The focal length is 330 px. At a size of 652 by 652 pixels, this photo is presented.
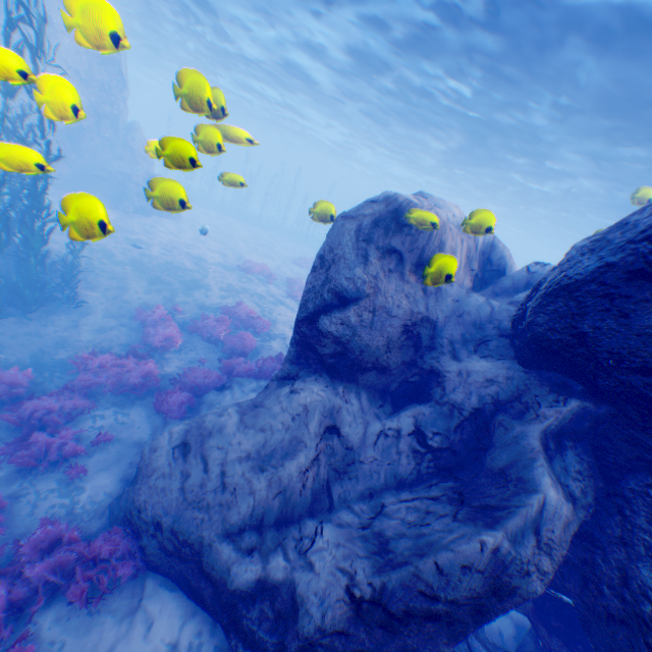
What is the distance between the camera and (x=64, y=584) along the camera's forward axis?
564 cm

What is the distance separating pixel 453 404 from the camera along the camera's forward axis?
5.91 metres

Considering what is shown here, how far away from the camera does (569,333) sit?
4.39 meters

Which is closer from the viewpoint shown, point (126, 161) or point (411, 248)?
point (411, 248)

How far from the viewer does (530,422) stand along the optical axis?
191 inches

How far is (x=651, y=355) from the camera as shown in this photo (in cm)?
374

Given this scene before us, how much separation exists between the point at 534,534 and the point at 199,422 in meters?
5.66

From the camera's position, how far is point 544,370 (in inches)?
203

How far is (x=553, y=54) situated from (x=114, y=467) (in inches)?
703

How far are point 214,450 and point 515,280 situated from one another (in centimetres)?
715

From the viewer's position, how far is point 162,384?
10.6m

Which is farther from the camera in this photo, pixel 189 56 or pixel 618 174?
pixel 189 56

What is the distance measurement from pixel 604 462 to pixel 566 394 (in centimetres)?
108

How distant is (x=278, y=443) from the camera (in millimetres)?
5734

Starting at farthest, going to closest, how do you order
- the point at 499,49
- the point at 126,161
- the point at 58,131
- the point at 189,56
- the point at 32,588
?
the point at 189,56
the point at 126,161
the point at 58,131
the point at 499,49
the point at 32,588

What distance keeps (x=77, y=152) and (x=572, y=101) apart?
28535mm

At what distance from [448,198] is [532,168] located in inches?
1038

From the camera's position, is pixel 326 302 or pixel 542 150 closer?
pixel 326 302

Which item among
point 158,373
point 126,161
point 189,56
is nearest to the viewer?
point 158,373

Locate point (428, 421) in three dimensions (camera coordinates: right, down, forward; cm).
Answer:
(189, 176, 602)

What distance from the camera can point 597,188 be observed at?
810 inches

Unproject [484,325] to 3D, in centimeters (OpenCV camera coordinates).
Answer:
(323, -1, 665)

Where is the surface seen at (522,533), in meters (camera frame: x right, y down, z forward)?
(2.39, 2.53, 3.98)
